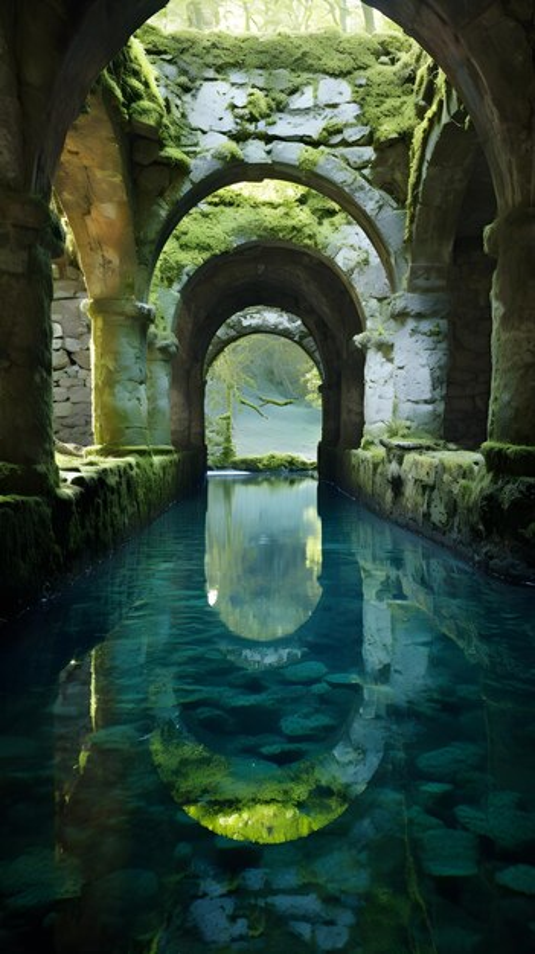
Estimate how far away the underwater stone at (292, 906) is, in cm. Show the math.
Endpoints: (269, 904), (323, 904)
Real span ≈ 11.3 cm
Span in pixels = 323 - 269 = 54 px
Focal length ≈ 780 px
Distance = focal length × real span / span in pixels = 780 × 11.3 / 54 = 163.2 cm
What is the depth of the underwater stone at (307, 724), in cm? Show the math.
Endpoints: (279, 727), (334, 722)
Real span ≈ 18.8 cm
Span in pixels = √((334 - 279)² + (727 - 722)²) = 55 px
Distance = focal length × real span / span in pixels = 780 × 18.8 / 55 = 266.6 cm
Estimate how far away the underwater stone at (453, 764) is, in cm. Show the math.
Endpoints: (421, 771), (483, 750)
Real span ≈ 19.8 cm
Span in pixels = √((483 - 421)² + (771 - 750)²) = 65 px
Distance = focal length × real span / span in pixels = 780 × 19.8 / 65 = 237.6 cm
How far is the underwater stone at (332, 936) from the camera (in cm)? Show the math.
Endpoints: (314, 938), (349, 938)
Real span ≈ 6.7 cm
Span in pixels = 349 - 314 = 35 px
Distance = focal length × real span / span in pixels = 780 × 6.7 / 35 = 149.3 cm
